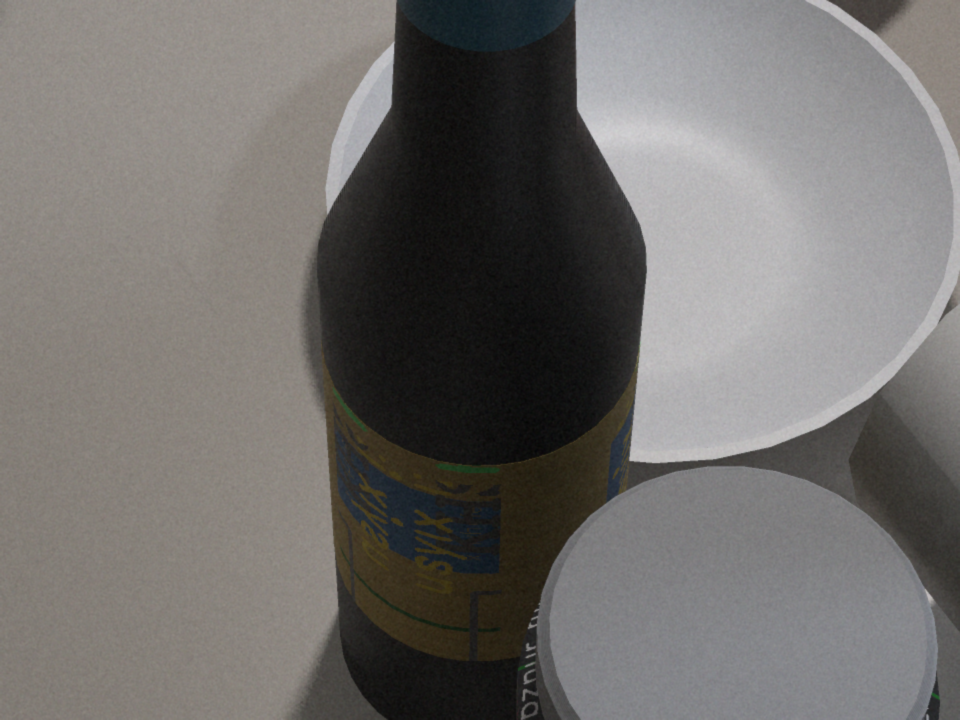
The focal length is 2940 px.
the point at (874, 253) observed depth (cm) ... 69.1
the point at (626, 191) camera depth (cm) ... 71.1
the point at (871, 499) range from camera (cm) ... 56.3
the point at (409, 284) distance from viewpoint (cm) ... 50.7
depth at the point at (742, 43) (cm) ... 71.9
